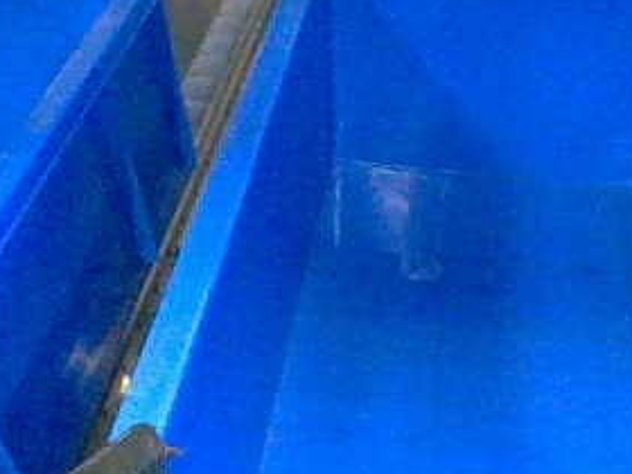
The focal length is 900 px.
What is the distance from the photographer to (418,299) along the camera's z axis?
579 millimetres

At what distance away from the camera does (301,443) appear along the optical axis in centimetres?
48.9

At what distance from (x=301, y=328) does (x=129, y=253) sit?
11.2cm

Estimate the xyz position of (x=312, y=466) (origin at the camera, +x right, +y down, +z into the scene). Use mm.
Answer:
(-1, 120, 475)

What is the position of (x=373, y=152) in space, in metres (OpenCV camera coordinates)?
(0.044, -0.063, 0.681)

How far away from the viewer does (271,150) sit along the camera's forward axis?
484mm

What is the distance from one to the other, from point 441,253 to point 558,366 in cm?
12.1

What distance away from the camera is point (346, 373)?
1.720 ft

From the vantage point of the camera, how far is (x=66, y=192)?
44.9 cm

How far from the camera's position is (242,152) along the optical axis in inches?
17.47

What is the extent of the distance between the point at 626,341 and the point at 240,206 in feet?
0.90

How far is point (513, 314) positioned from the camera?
0.56 metres

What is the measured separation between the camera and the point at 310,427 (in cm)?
49.7

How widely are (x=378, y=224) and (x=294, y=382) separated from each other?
0.16m

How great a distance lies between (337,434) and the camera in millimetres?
493

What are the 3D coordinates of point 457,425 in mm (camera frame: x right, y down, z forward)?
(78, 105, 493)
